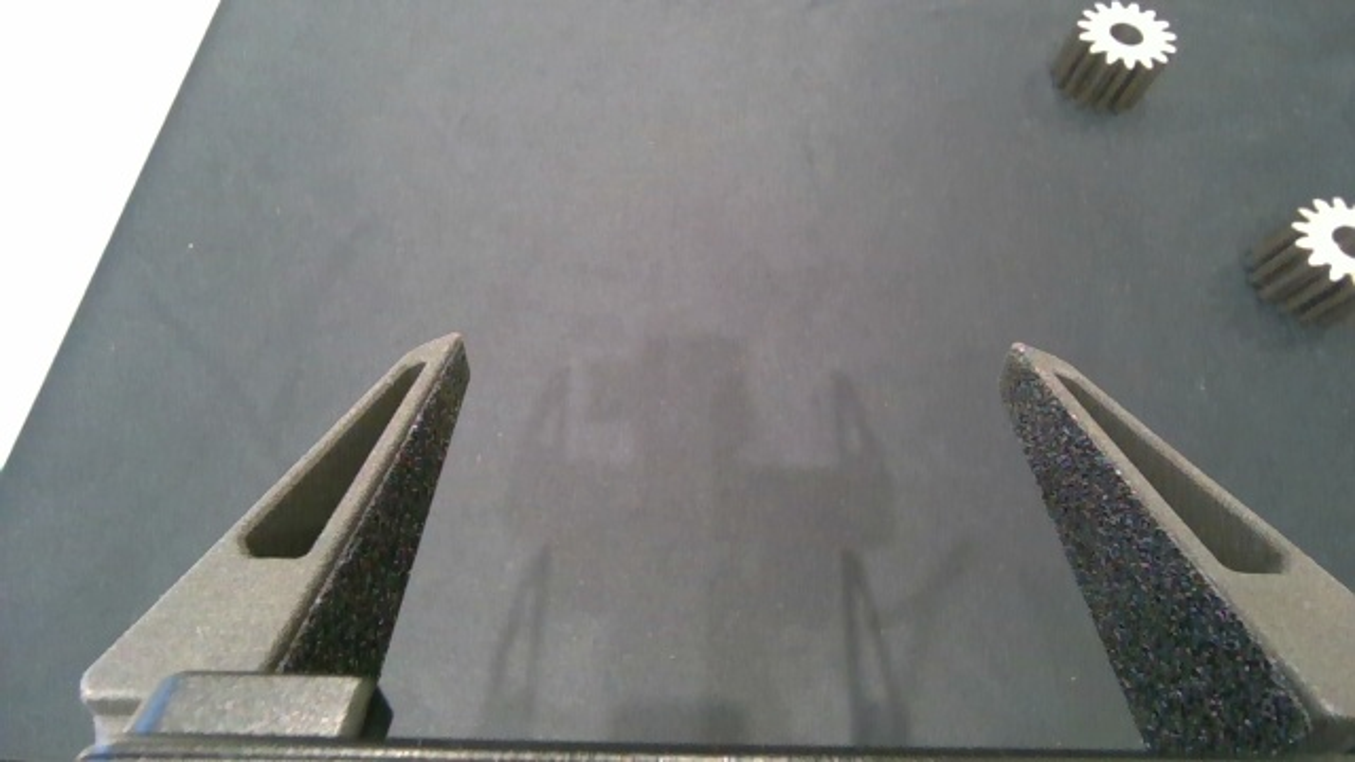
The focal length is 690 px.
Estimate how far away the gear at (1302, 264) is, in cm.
27.6
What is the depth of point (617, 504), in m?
0.245
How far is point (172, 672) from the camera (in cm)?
6.3
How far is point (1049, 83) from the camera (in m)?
0.328
